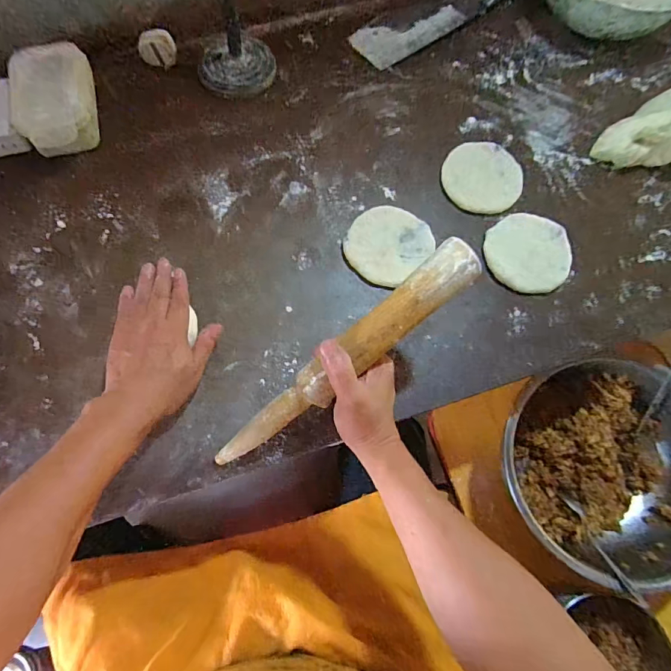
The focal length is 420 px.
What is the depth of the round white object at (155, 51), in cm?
56.1
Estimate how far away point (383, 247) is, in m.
0.488
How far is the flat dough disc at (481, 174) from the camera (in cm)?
52.4
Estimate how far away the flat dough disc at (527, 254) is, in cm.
49.8
